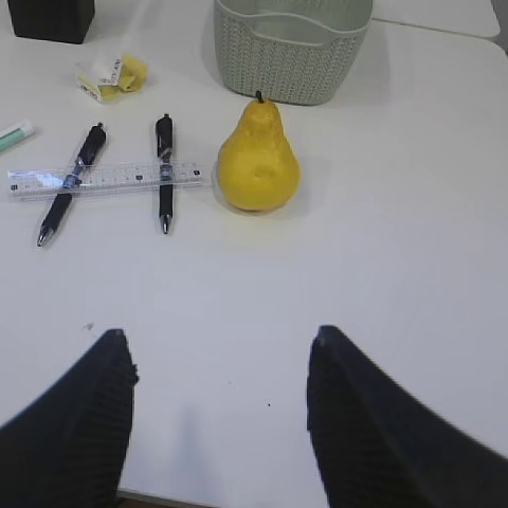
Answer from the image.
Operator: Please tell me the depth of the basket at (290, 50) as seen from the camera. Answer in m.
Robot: Roughly 0.484 m.
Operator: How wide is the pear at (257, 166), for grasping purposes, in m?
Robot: Roughly 0.061 m.
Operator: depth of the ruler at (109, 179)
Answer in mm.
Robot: Roughly 438 mm.
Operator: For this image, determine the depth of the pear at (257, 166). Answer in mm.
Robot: Roughly 403 mm.
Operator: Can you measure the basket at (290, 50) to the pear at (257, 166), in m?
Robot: Roughly 0.148 m.
